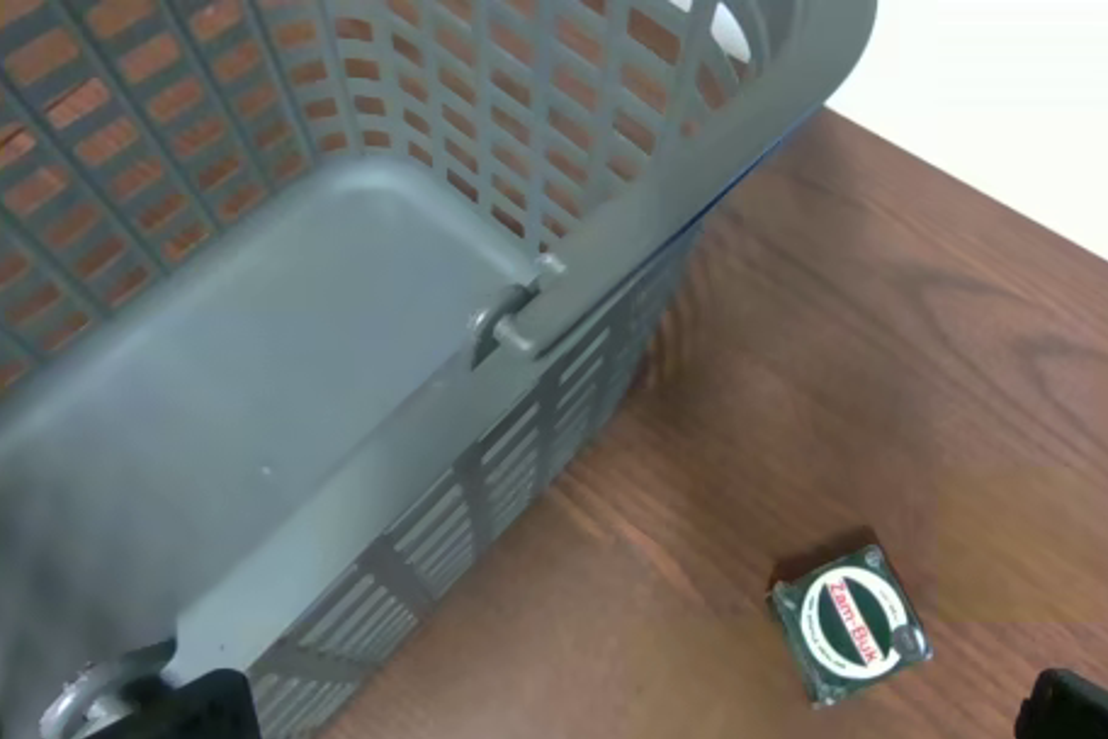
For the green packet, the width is 6.6 cm.
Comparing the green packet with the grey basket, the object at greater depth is the grey basket.
